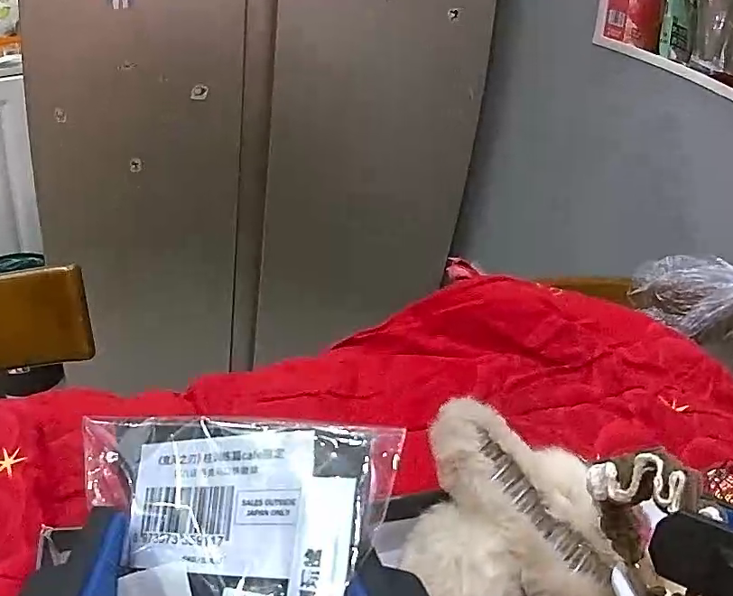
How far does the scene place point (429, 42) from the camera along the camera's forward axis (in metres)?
1.02

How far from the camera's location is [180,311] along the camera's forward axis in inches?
44.27

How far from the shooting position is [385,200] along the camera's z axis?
1168 mm

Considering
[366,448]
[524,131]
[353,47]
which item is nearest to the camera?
[366,448]

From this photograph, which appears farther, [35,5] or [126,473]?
[35,5]

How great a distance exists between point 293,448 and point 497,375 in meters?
0.26

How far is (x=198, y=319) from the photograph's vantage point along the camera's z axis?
1.16m

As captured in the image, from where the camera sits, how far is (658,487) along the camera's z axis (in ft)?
0.48

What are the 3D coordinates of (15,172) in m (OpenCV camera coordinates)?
(-0.849, -0.345, 1.165)

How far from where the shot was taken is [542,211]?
1.10m

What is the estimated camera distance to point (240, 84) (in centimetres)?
92.8

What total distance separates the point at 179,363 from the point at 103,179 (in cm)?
47.2

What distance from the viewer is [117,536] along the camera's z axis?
0.10 meters

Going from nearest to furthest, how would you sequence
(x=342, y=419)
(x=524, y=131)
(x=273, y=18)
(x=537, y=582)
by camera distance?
(x=537, y=582) < (x=342, y=419) < (x=273, y=18) < (x=524, y=131)

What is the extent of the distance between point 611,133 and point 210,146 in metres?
0.73

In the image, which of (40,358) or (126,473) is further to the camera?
(40,358)

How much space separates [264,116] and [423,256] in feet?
1.63

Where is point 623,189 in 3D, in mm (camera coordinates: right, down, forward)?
(464, -199, 900)

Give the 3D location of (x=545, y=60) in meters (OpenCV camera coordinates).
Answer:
(0.383, -0.476, 1.010)

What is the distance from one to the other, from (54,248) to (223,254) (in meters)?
0.34

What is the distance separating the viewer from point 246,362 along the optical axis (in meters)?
1.27

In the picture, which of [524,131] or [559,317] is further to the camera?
[524,131]

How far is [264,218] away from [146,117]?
0.31m
